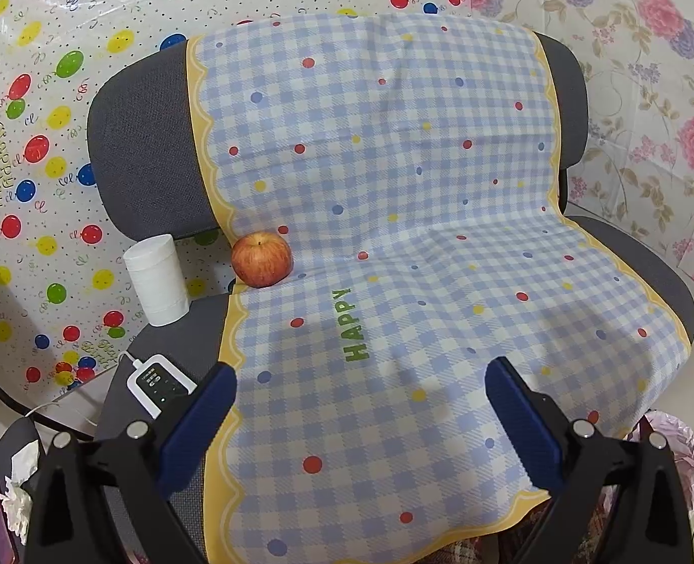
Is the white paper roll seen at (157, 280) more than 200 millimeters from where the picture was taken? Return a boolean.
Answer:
true
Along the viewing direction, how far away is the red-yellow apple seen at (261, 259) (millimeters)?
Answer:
386 millimeters
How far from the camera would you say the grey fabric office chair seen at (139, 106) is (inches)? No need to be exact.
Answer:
11 inches
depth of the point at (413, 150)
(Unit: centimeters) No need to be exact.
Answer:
40 centimeters
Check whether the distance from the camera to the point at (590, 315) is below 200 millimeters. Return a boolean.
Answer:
false
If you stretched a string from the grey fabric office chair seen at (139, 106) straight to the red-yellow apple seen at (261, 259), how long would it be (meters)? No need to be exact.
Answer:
0.28 meters
